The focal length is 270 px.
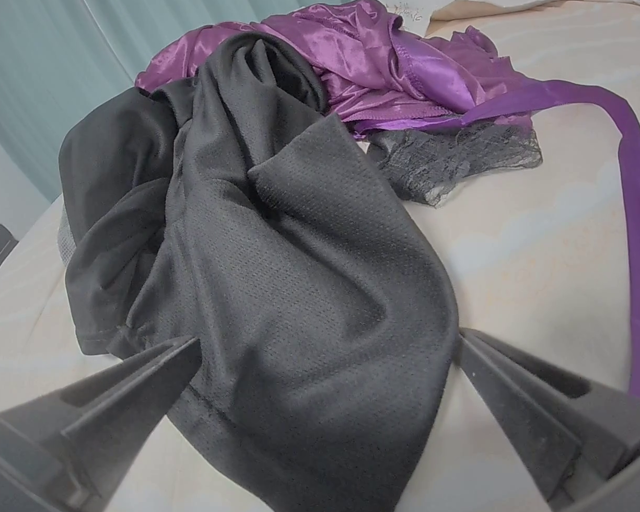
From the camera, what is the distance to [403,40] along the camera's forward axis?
0.14m

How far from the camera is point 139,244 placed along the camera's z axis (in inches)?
6.11

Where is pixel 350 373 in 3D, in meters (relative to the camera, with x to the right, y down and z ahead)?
(0.010, 0.039, 0.088)

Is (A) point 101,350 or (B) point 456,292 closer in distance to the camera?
(B) point 456,292

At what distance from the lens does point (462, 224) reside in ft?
0.36

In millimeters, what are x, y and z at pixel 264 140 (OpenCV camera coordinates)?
(-30, -60, 131)

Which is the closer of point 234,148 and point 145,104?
point 234,148

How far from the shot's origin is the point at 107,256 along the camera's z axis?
0.14 metres

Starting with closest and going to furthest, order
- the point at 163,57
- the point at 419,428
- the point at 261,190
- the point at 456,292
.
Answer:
1. the point at 419,428
2. the point at 456,292
3. the point at 261,190
4. the point at 163,57

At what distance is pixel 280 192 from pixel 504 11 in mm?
500

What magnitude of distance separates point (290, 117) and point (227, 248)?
0.283 feet

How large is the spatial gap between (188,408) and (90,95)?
1.99m

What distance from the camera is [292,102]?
0.15 meters

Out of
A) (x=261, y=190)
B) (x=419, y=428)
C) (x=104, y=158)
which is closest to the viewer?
(x=419, y=428)

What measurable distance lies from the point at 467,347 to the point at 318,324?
5.0 cm

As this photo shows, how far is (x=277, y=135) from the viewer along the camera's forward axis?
5.37 inches

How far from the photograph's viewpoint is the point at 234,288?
109 mm

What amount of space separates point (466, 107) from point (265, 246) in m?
0.15

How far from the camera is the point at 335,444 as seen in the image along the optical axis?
7.8 cm

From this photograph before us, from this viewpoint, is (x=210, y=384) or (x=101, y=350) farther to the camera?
(x=101, y=350)

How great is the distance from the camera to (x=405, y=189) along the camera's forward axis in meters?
0.13

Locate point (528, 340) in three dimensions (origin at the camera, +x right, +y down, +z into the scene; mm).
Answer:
(66, 29, 74)

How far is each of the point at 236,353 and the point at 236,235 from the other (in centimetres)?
4.8
